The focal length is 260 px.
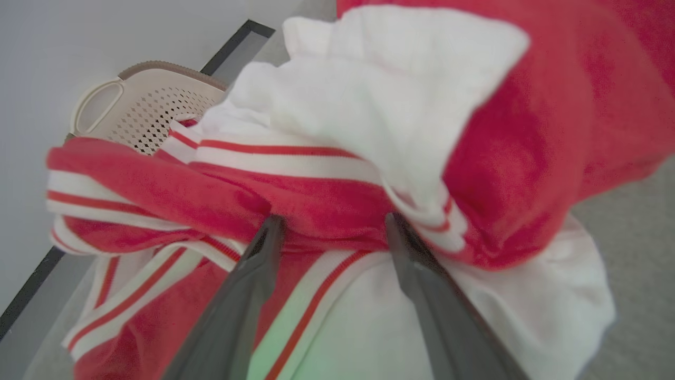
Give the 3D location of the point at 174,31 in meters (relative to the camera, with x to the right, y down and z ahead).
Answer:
(-0.323, -0.303, 0.509)

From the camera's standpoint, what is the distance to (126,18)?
16.67 inches

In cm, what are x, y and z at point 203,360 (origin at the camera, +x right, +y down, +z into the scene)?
(-2.8, 3.7, 5.3)

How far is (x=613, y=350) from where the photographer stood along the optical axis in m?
0.100

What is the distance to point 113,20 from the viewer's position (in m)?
0.407

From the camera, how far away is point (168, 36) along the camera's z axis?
1.660 ft

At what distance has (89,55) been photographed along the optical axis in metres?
0.405

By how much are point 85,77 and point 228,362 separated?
58.2 cm

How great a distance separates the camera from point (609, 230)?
0.400ft

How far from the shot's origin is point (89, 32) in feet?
1.269

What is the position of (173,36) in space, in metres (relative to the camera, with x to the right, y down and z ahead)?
(-0.328, -0.297, 0.515)

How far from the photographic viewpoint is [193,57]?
0.578m

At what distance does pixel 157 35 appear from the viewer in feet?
1.587
